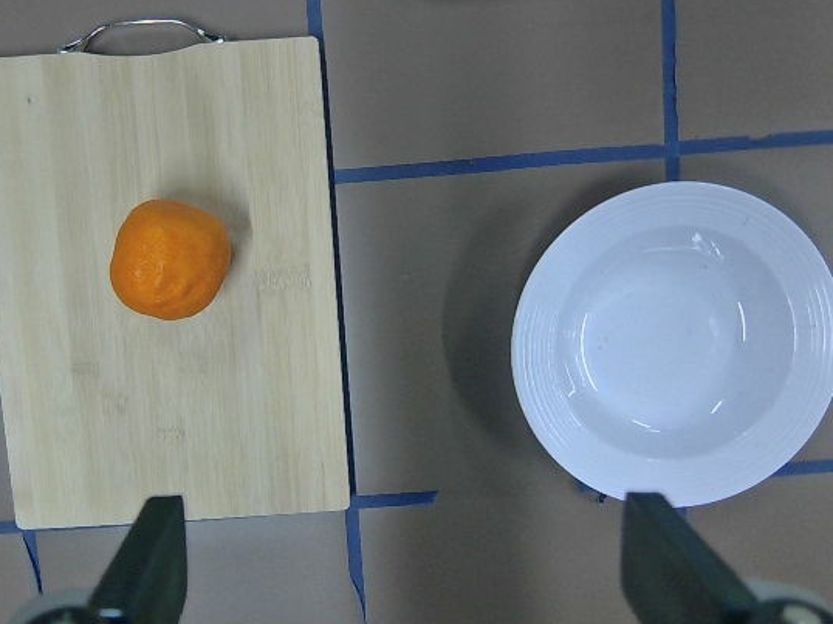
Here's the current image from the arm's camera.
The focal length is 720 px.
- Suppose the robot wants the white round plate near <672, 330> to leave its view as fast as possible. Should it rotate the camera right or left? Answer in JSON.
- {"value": "left"}
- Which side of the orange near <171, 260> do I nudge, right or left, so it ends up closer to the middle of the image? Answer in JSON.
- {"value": "left"}
